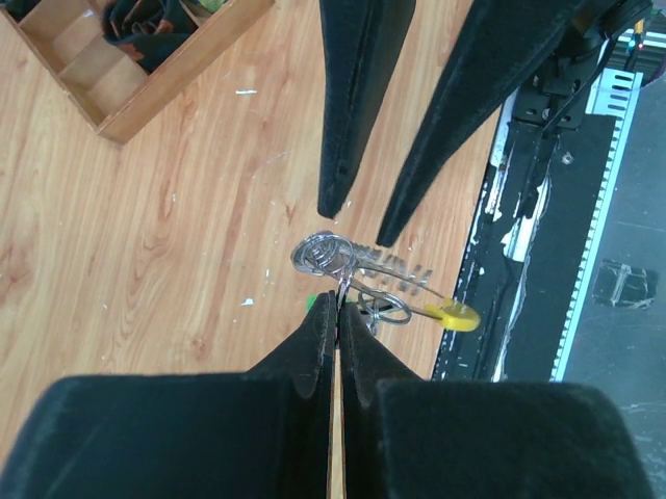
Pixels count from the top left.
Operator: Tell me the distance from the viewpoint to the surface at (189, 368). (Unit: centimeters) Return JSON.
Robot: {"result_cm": 49}
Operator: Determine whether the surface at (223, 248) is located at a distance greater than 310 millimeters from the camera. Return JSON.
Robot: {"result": true}
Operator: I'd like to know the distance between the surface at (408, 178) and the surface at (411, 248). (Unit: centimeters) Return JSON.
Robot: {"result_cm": 37}
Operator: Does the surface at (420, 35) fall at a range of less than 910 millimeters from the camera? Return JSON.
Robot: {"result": true}
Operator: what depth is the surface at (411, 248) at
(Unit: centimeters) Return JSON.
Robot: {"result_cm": 46}
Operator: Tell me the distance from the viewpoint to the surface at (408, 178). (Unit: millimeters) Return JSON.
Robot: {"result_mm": 95}
